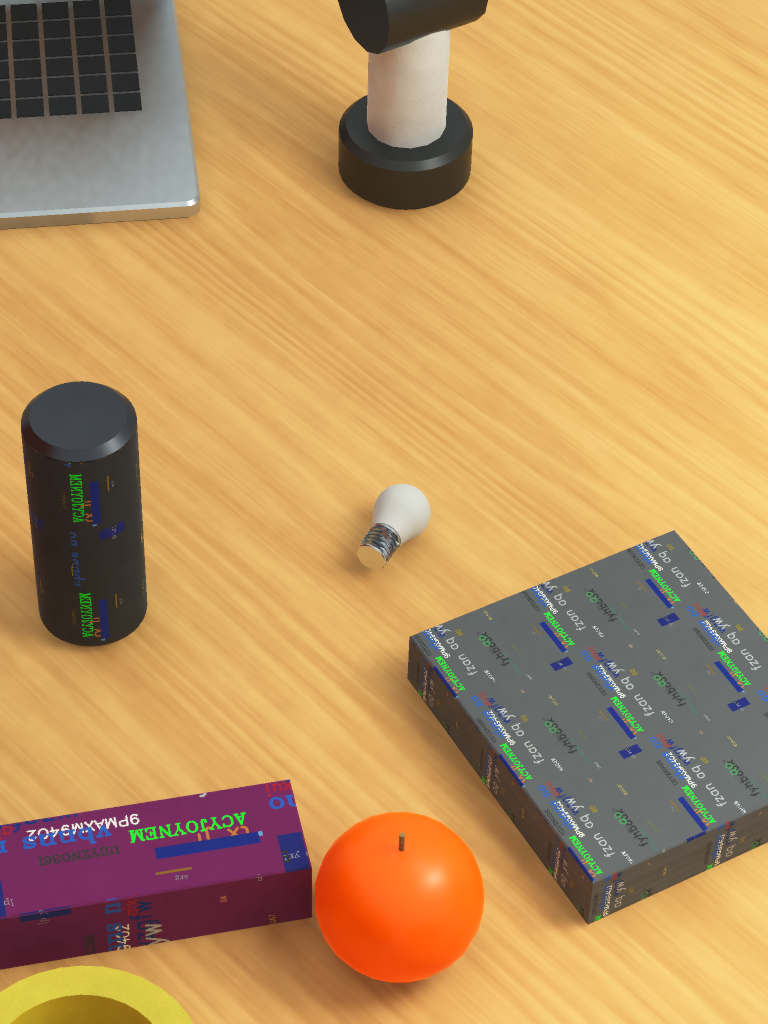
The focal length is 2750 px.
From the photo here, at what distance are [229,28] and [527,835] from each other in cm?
64.2

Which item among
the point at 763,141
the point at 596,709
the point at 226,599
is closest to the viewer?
the point at 596,709

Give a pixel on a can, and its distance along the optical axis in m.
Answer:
(85,512), 1.267 m

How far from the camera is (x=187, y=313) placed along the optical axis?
1.509 meters

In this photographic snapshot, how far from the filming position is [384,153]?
1.555 m

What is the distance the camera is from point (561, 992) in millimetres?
1206

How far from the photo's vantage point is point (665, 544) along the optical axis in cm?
135.2

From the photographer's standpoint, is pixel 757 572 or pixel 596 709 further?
pixel 757 572

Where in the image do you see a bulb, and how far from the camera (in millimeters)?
(393, 524), 1370 millimeters

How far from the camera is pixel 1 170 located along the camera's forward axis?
157.3 centimetres

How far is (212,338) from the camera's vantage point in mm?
1496

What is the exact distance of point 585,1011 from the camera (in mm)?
1199

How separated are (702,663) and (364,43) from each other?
42.2cm

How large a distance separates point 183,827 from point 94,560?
0.480ft

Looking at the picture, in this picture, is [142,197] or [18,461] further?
[142,197]

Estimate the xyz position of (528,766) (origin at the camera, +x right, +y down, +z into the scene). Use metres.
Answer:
(0.066, 0.116, 1.252)

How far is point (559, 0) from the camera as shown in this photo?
1721mm

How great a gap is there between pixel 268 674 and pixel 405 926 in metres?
0.204

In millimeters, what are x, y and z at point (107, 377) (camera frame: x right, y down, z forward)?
(-148, -72, 1472)
